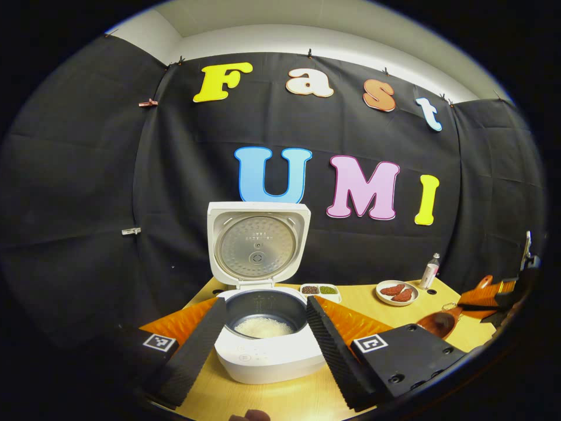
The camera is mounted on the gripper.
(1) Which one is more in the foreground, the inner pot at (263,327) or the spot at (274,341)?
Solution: The spot at (274,341).
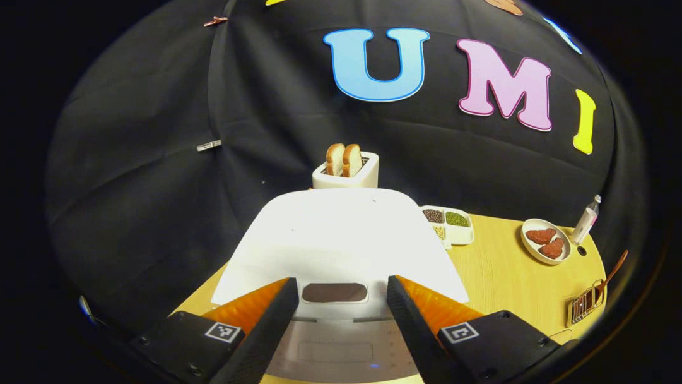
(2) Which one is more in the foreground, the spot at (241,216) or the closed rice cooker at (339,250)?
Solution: The closed rice cooker at (339,250).
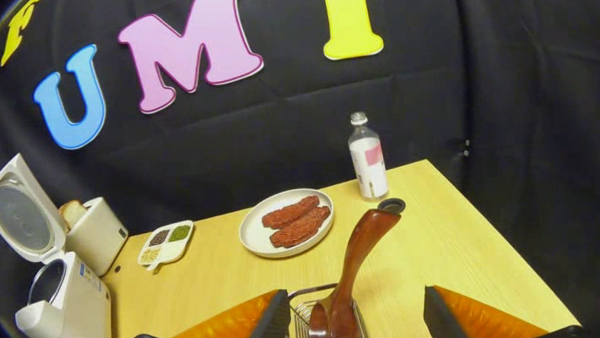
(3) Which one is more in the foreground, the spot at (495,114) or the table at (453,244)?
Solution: The table at (453,244).
